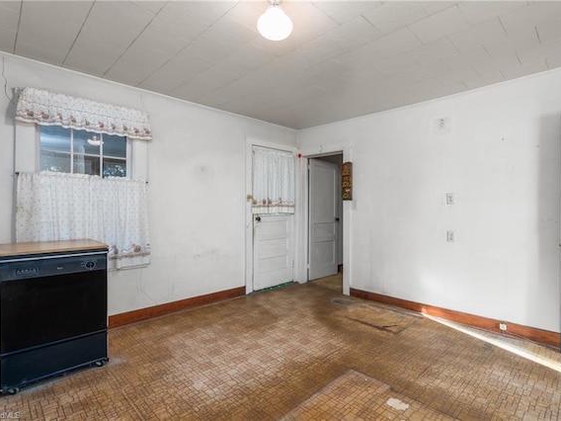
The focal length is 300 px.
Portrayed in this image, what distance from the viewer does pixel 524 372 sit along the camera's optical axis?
2287mm

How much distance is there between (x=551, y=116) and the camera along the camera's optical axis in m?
2.70

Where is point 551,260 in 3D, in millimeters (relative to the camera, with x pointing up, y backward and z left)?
(-477, -2693, -2586)

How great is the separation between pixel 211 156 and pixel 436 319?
11.4 ft

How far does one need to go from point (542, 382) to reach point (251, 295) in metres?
3.30

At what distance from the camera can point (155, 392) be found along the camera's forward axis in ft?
7.06

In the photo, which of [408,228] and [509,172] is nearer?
[509,172]

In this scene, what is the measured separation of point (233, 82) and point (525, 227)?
10.9 feet

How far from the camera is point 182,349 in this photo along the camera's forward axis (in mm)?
2787

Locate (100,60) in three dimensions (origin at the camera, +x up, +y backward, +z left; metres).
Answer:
(1.35, -2.76, 1.62)

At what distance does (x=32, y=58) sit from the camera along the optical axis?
277 cm

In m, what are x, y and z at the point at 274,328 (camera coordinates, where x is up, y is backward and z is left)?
(-1.29, -3.23, 0.06)

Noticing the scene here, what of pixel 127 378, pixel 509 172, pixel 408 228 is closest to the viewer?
pixel 127 378

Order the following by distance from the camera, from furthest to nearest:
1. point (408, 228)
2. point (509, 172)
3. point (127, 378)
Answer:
point (408, 228)
point (509, 172)
point (127, 378)

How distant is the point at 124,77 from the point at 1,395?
2833 mm

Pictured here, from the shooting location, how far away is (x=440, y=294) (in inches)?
135

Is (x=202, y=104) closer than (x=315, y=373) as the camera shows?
No

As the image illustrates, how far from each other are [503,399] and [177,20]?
348cm

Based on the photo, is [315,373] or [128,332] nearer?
[315,373]

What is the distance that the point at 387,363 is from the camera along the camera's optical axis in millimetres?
2452

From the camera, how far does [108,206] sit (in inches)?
125

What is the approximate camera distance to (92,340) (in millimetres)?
2487

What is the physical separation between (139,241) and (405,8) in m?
3.26
